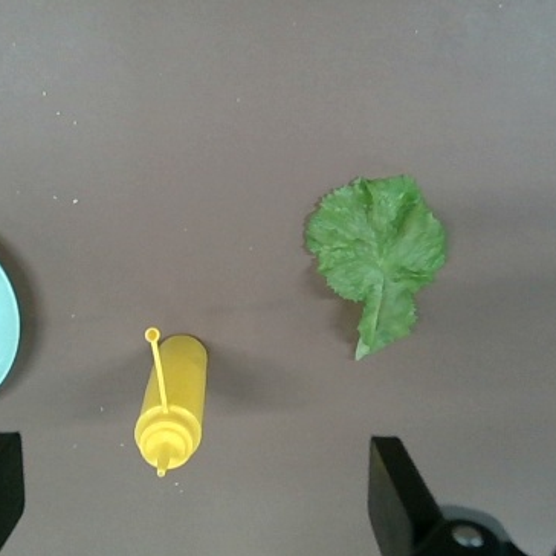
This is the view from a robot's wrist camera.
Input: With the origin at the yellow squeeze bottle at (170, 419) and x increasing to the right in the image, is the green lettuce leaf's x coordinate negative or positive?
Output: Positive
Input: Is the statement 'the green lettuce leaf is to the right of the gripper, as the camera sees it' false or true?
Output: True
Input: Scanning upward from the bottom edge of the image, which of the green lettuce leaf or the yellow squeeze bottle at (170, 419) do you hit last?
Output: The green lettuce leaf
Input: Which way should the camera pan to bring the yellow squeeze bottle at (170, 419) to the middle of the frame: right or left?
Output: Left
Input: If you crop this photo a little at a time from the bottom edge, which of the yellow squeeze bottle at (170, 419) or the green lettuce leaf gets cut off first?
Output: The yellow squeeze bottle
